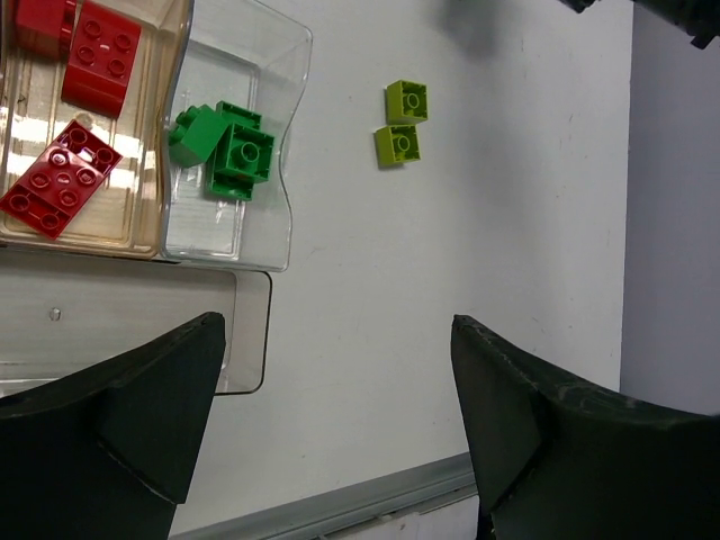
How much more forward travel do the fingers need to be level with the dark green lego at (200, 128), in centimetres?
16.0 centimetres.
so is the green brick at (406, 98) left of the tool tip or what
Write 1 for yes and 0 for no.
0
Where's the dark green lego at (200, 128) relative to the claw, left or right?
Left.
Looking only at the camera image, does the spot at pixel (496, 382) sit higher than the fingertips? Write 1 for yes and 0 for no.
0.
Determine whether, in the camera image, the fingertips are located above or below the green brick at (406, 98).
Below.
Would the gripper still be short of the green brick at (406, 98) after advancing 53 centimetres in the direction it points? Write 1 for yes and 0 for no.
0
